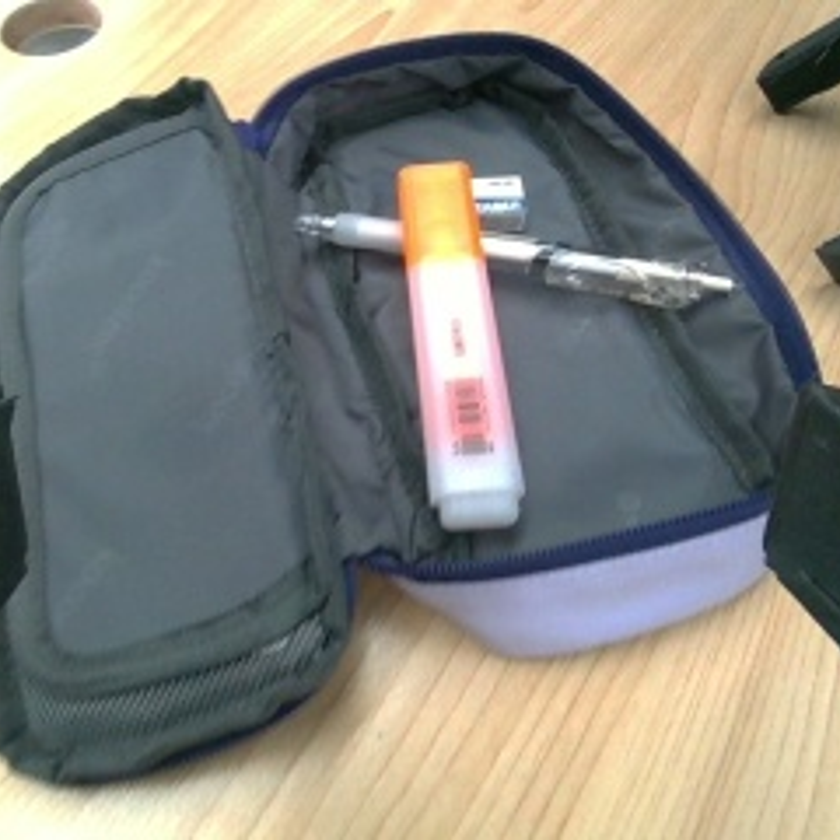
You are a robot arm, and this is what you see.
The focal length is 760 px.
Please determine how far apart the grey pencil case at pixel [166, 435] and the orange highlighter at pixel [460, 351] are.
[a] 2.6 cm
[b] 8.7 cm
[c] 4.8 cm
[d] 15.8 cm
[b] 8.7 cm
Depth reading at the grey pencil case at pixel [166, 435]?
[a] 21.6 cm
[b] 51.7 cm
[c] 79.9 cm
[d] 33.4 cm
[a] 21.6 cm
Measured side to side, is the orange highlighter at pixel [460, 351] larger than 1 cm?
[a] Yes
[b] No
[a] Yes
